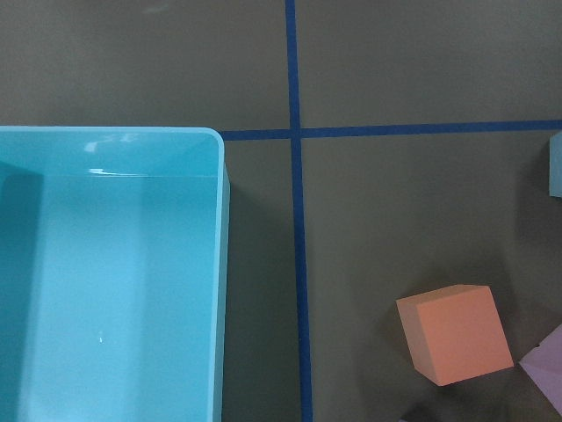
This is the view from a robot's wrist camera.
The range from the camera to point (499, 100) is 16.2 inches.
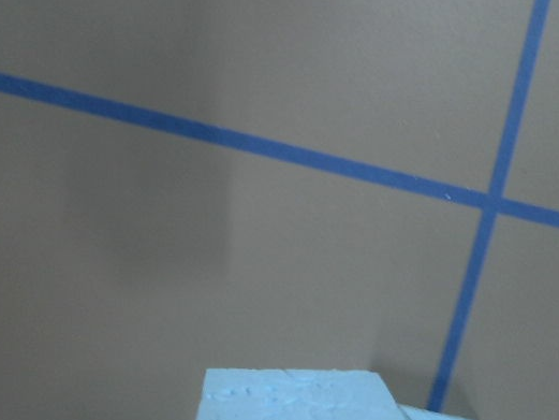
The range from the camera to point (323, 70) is 11.1 inches.
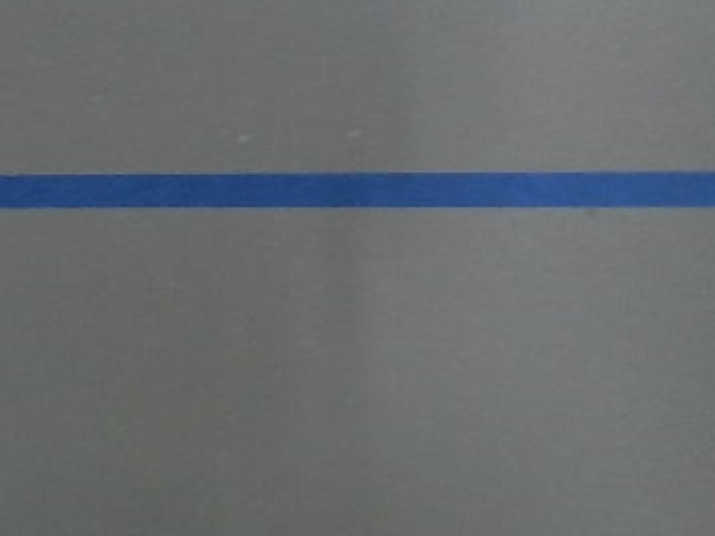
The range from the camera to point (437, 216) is 10.9 inches.
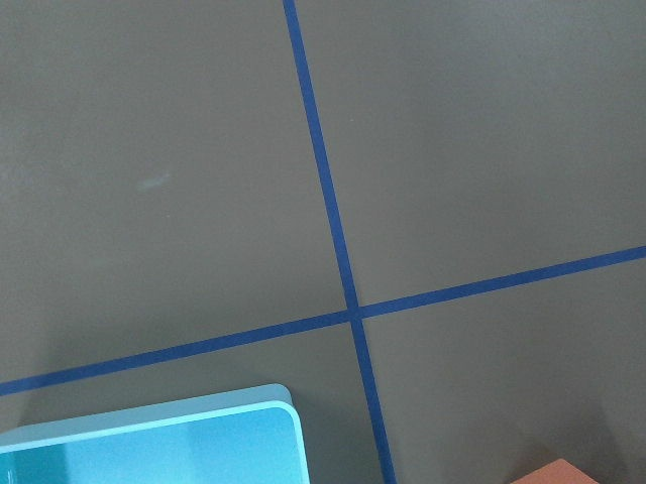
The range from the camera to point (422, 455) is 15.1 inches.
